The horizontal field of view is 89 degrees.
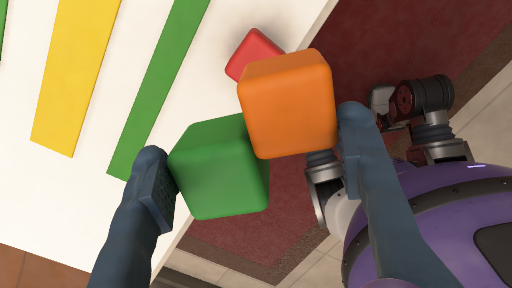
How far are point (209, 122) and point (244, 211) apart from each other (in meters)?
0.06

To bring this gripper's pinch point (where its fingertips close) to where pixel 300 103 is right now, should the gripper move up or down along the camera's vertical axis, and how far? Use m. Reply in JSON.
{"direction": "up", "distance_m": 0.019}

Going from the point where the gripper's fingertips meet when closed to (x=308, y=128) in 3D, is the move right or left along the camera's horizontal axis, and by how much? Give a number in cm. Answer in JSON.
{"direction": "right", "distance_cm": 2.5}

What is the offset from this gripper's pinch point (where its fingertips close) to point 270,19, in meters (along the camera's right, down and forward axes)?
(0.018, -0.135, 0.142)

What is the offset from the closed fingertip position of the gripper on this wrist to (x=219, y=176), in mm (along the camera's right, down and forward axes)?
(-16, 13, -7)

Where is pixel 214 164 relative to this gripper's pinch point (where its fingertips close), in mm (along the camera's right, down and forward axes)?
(-18, 7, -11)

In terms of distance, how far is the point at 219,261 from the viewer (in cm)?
165.2

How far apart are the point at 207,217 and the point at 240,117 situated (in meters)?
0.06

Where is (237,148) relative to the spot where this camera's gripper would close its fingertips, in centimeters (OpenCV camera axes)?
(-0.6, 0.0, -1.5)

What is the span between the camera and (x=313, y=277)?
1.75 metres

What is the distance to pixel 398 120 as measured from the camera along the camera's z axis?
2.890 ft

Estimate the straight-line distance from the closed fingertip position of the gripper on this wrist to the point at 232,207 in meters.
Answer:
0.03

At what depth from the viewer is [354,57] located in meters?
1.06

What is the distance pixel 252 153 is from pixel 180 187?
0.138ft

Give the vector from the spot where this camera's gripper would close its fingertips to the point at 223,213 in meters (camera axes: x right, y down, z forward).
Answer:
(-0.015, 0.035, 0.004)

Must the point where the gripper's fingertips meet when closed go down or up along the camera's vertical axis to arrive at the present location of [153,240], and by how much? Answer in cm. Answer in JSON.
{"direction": "down", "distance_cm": 3.6}

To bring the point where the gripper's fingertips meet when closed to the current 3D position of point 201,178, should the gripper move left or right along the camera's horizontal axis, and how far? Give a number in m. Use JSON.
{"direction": "left", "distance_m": 0.025}

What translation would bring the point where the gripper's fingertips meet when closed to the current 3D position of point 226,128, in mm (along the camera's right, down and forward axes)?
(-13, -11, 2)

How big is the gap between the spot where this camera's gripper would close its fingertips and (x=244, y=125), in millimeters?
13

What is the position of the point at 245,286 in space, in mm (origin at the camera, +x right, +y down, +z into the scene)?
(-72, 978, 1798)
